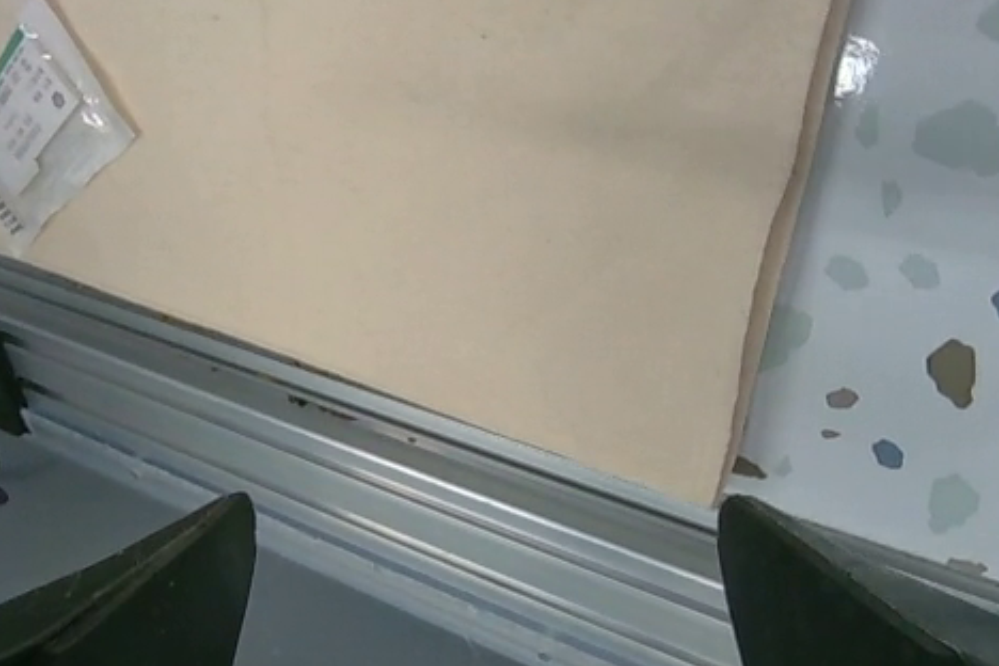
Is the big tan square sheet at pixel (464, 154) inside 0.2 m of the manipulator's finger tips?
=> Yes
